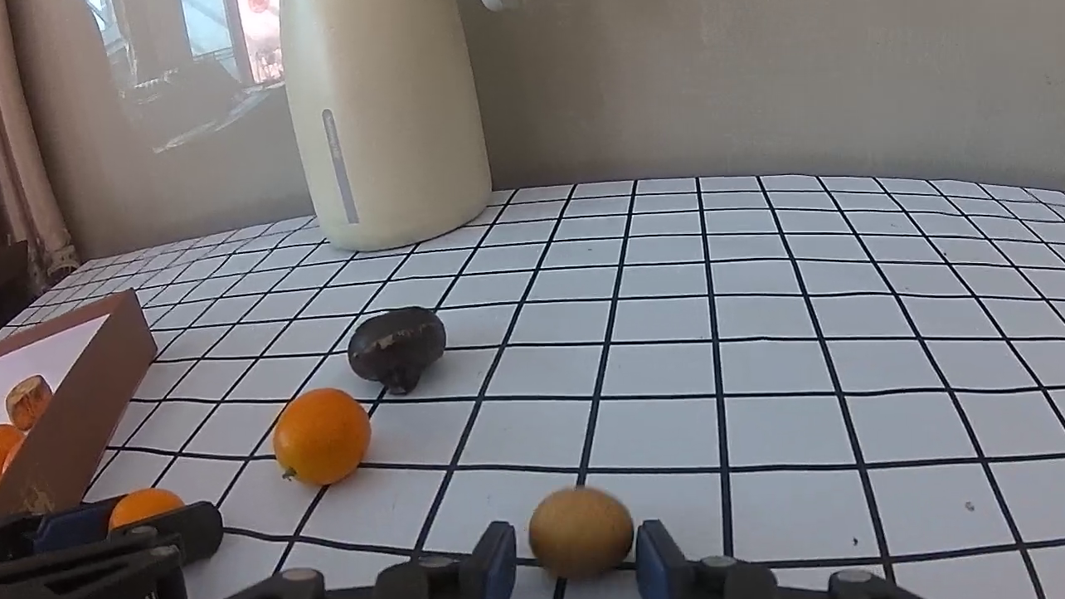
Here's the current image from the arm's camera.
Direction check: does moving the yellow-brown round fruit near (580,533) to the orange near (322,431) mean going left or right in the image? left
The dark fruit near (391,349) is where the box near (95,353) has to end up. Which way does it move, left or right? right
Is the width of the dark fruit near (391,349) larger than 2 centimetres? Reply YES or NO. YES
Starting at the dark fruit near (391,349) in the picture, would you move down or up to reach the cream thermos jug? up
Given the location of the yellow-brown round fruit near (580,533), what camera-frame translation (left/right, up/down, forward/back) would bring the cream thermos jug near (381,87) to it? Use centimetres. right: 12.0 centimetres, down: 22.0 centimetres and back: 18.4 centimetres
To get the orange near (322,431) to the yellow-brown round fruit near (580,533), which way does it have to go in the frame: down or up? down
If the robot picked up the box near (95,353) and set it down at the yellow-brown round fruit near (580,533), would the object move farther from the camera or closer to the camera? closer
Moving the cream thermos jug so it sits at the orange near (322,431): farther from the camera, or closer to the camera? closer
